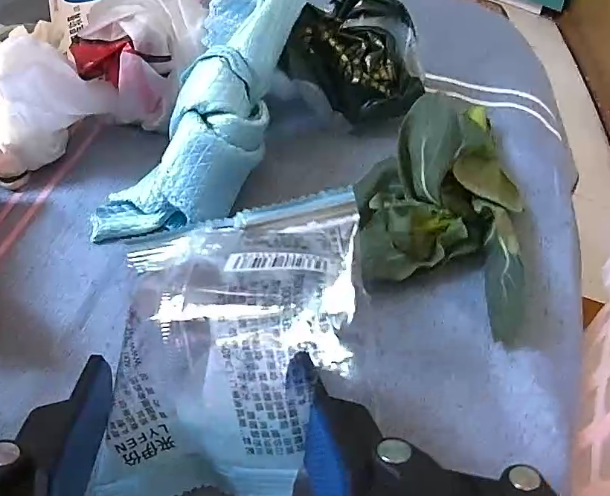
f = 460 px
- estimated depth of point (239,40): 15.6 centimeters
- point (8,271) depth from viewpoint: 15.2 centimeters
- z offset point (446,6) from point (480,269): 11.5 centimeters
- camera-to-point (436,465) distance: 7.6 centimeters
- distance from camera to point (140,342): 10.3 centimeters
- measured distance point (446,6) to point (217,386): 29.4 centimeters
